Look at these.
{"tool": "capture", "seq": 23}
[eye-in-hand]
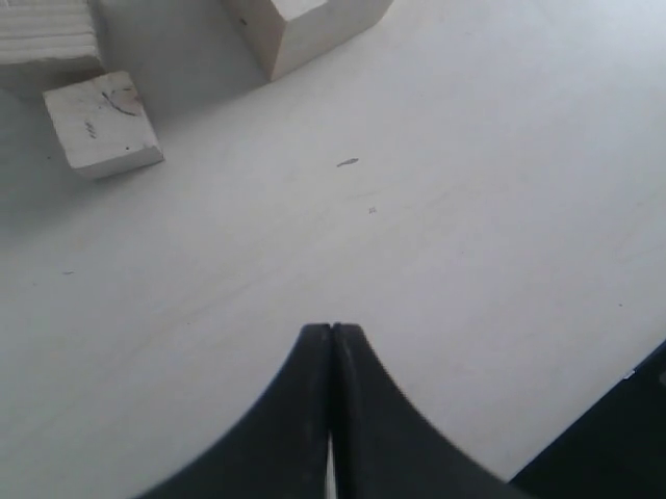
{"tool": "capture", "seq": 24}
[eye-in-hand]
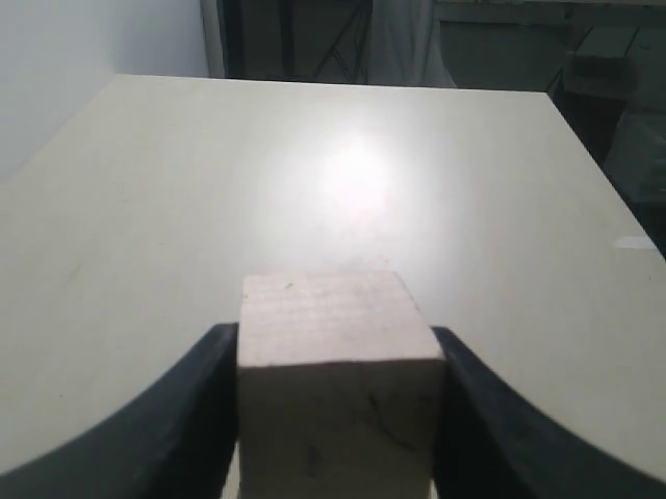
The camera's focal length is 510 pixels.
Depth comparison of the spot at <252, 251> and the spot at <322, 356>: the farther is the spot at <252, 251>.
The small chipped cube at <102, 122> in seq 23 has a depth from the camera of 0.244 m.
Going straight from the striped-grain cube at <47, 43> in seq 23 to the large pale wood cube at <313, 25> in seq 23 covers 0.121 m.
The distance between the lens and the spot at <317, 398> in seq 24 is 0.098 m.
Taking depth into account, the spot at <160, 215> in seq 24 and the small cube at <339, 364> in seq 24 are 0.473 m apart.
